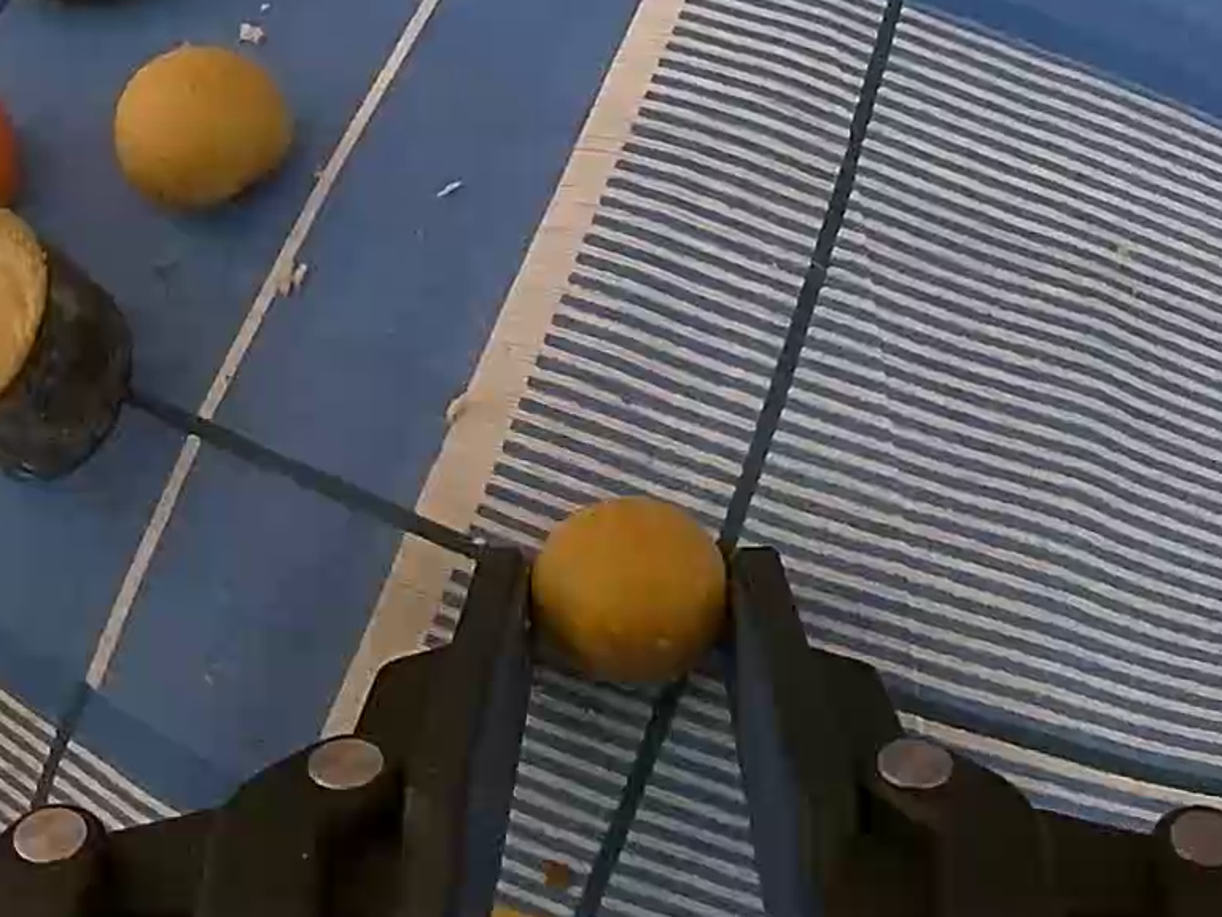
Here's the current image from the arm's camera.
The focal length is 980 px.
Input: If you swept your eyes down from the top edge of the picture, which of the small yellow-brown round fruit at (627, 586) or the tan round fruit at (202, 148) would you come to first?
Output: The tan round fruit
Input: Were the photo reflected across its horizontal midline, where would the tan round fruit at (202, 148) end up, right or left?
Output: Left
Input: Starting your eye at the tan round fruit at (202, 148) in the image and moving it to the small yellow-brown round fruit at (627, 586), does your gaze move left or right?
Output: Right
